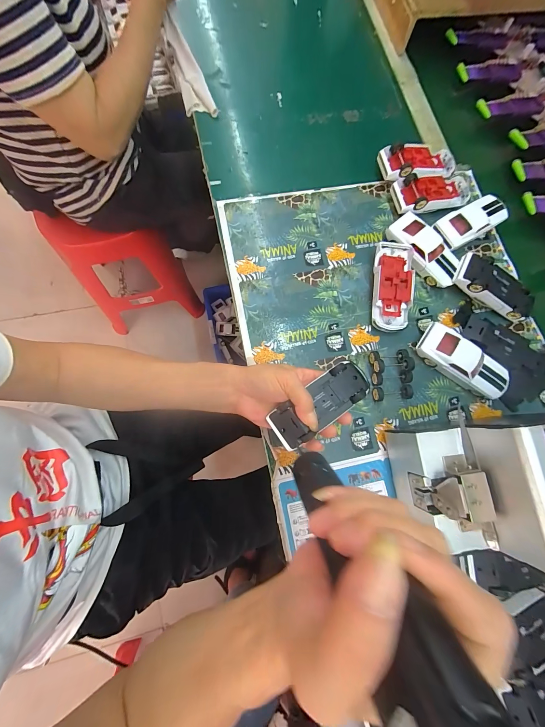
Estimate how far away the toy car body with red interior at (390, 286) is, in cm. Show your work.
Edge pixels: (394, 243), (391, 331)
True size ≈ 13.2 cm
Size in the image = √((394 - 391)² + (331 - 243)²) = 88 px
Focal length ≈ 270 px
Distance from the camera = focal length · true size / size in the image = 270 · 13.2 / 88 = 40.5 cm
